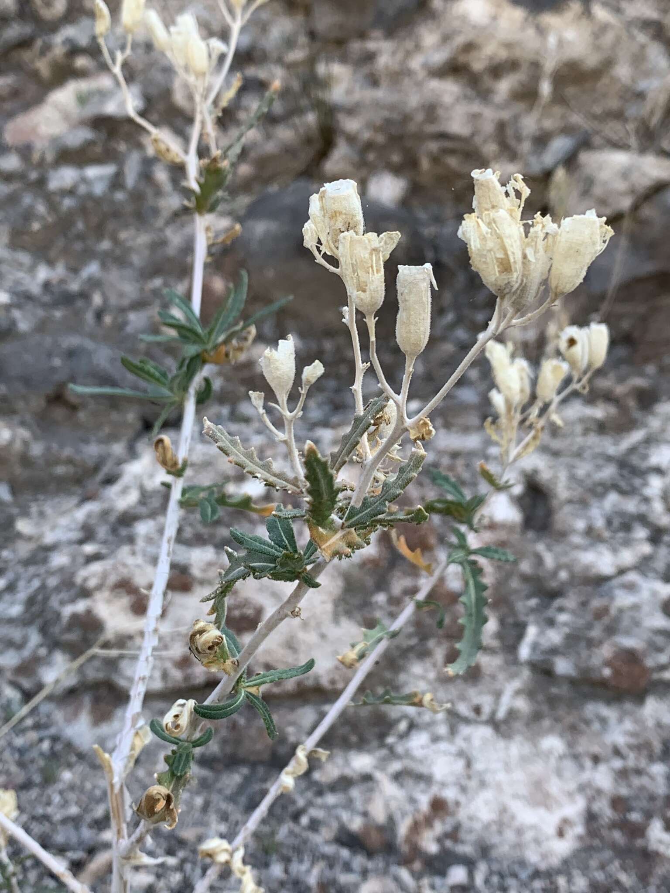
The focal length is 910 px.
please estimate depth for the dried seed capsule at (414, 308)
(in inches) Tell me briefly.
The distance between the lens and the dried seed capsule at (414, 308) is 6.6 inches.
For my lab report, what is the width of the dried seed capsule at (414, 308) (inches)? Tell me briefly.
The dried seed capsule at (414, 308) is approximately 0.2 inches in width.
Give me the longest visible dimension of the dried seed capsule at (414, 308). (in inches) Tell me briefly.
Along its longest axis, the dried seed capsule at (414, 308) measures 0.7 inches.
